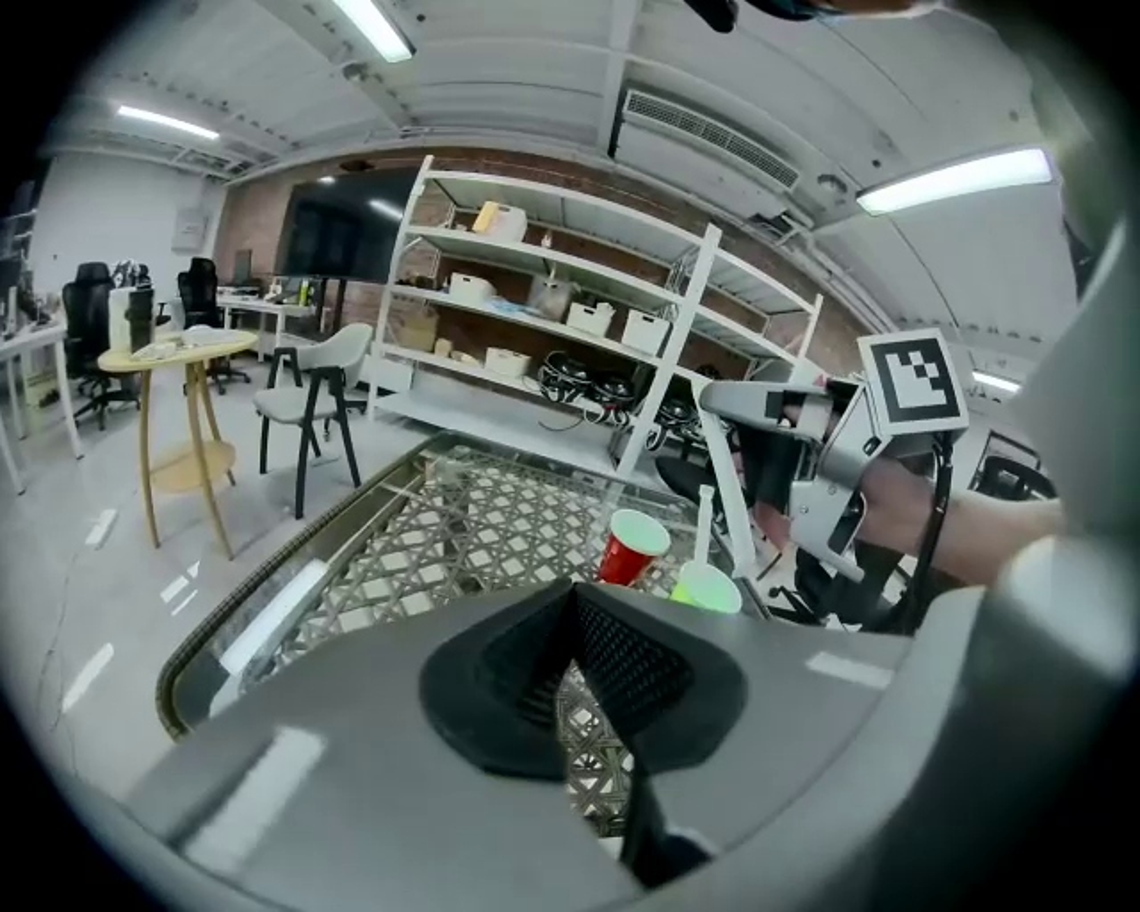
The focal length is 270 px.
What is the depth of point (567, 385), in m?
1.71
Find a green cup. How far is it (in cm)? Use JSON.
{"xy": [702, 586], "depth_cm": 24.4}
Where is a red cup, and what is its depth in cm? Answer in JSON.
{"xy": [638, 540], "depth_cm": 28.9}
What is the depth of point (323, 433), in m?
1.42
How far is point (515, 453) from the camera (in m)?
0.59
